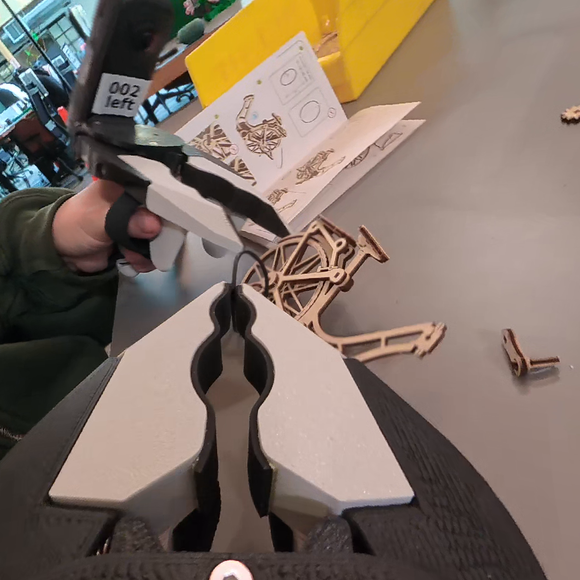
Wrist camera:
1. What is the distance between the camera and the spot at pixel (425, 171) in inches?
11.3 inches
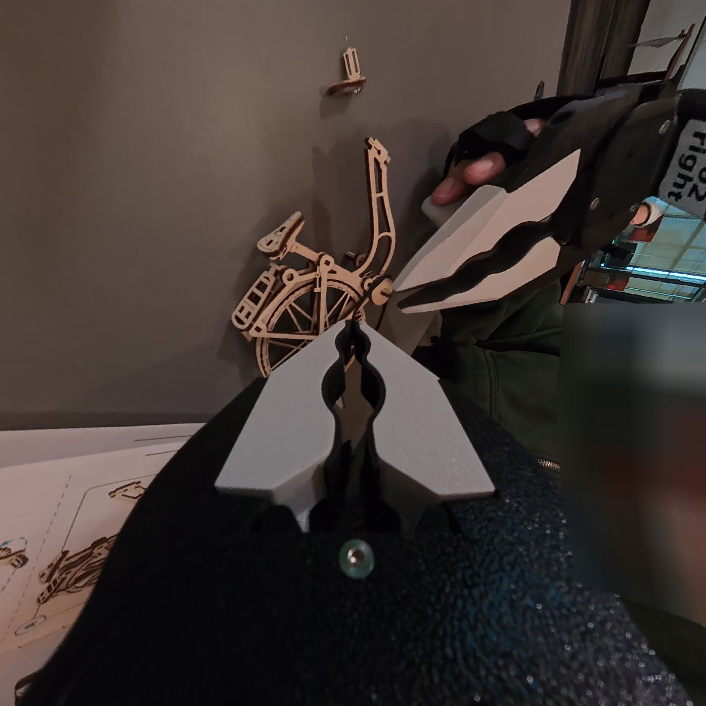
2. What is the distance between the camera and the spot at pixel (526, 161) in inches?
5.2 inches
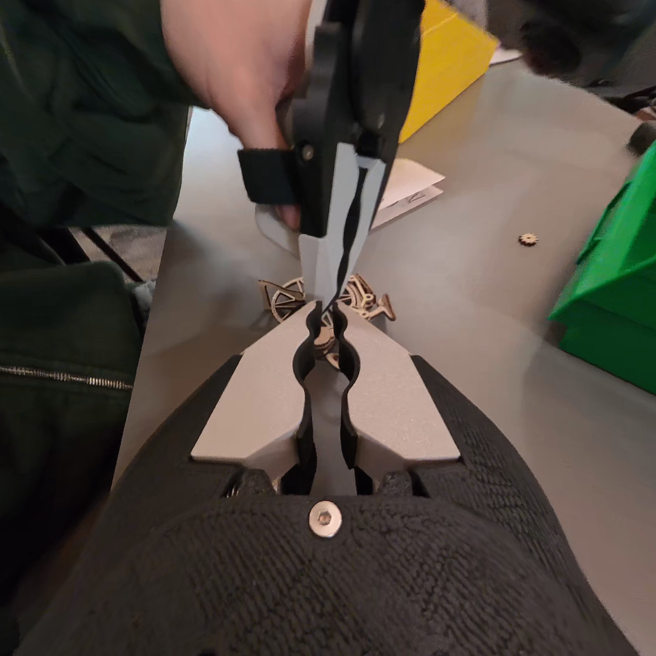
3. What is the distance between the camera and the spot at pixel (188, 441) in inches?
2.7 inches
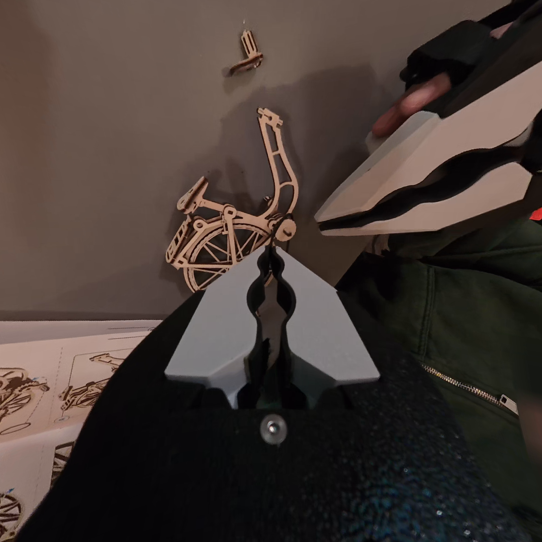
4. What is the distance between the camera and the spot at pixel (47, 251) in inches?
4.5 inches
